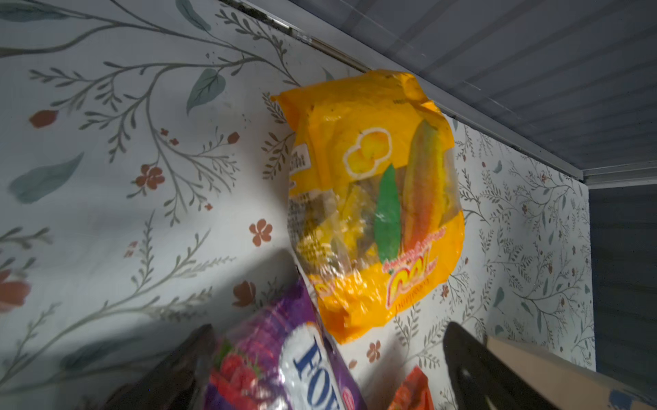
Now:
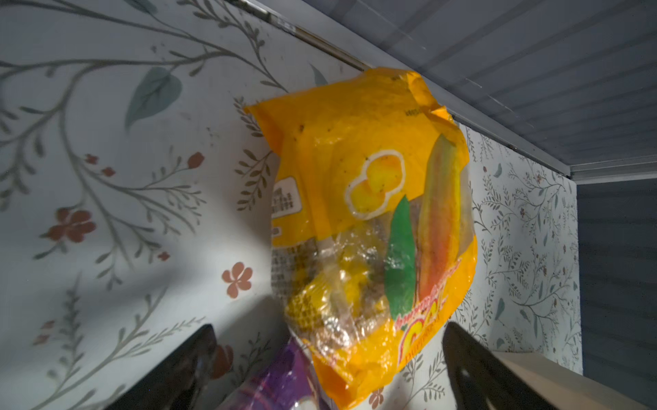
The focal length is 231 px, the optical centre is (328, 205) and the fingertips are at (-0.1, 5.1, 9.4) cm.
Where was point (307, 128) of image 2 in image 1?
[316, 108]
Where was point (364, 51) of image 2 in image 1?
[369, 57]
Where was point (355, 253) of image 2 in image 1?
[351, 204]
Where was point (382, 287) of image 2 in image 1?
[372, 236]
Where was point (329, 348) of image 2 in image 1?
[329, 276]
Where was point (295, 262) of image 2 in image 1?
[305, 206]
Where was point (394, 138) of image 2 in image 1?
[382, 119]
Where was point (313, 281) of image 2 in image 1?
[319, 223]
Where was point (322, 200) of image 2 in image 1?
[326, 161]
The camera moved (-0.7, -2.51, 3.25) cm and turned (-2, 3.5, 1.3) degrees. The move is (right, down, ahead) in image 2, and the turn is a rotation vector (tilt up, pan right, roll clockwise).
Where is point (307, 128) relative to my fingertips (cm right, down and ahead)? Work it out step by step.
Same point in image 1: (316, 108)
Lens distortion: small, but non-square pixels can throw off triangulation
Depth ≈ 9.1 cm
Right of the camera ≈ -0.9 cm
Down from the camera ≈ -2.8 cm
From the fingertips = (right, down, depth) − fingertips = (-0.9, -2.8, 9.1) − (-0.1, 5.1, 9.4) = (-0.8, -7.9, -0.3) cm
Would closing now pinch that exact spot? no
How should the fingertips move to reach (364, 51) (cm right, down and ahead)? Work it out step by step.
Same point in image 1: (369, 57)
Lens distortion: small
Without the rotation = (369, 57) rotated by (2, -3.5, -1.3) degrees = (352, 46)
Shift in x = 352 − 364 = -12 px
Pixels from centre = 352 − 328 = 24 px
Depth = (focal length × move right − pixels from centre × move ahead) ÷ shift = (231 × (-0.7) − 24 × 3.25) ÷ (-12) = (-161.7 − 78) ÷ (-12) = -239.7 ÷ (-12) = 20.0 cm
Right of the camera ≈ 3.1 cm
Down from the camera ≈ -12.6 cm
From the fingertips = (right, down, depth) − fingertips = (3.1, -12.6, 20.0) − (-0.1, 5.1, 9.4) = (3.2, -17.7, 10.6) cm
Would closing now pinch that exact spot? no
